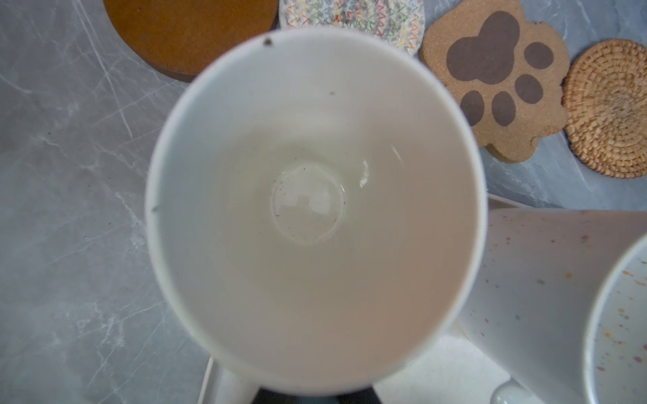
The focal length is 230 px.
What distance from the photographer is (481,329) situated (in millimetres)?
113

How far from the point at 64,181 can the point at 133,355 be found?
11.6 cm

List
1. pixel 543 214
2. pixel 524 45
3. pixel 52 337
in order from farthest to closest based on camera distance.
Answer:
pixel 524 45, pixel 52 337, pixel 543 214

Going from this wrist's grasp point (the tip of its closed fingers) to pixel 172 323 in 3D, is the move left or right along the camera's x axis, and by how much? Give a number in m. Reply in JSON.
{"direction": "left", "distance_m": 0.095}

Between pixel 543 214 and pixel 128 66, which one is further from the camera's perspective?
pixel 128 66

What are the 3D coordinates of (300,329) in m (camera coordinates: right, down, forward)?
(-0.005, 0.041, 0.075)

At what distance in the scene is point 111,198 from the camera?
150 millimetres

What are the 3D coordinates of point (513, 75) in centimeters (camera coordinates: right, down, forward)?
(15.2, -8.8, 17.4)

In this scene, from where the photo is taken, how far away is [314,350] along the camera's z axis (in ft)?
0.22

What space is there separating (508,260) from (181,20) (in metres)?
0.22

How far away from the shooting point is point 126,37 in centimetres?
14.2

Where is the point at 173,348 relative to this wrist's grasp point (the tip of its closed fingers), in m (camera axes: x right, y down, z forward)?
(-0.095, 0.044, 0.058)

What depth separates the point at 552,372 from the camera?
0.08 meters

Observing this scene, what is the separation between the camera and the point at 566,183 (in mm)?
183

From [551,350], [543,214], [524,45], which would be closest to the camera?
[551,350]

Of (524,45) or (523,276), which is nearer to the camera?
(523,276)

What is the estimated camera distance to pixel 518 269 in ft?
0.32

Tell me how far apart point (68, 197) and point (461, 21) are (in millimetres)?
299

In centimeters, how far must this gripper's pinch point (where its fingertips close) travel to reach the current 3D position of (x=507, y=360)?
9.1

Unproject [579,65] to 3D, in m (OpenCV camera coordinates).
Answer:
(0.211, -0.099, 0.181)

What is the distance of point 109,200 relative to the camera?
15.0cm

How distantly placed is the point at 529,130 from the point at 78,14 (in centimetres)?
32.9

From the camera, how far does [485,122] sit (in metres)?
0.17

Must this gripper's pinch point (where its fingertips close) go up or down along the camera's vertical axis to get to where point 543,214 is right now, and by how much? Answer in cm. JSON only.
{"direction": "up", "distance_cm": 4.3}

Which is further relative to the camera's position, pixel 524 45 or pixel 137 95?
pixel 524 45

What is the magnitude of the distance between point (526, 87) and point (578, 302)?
6.57 inches

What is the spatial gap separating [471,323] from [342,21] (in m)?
0.19
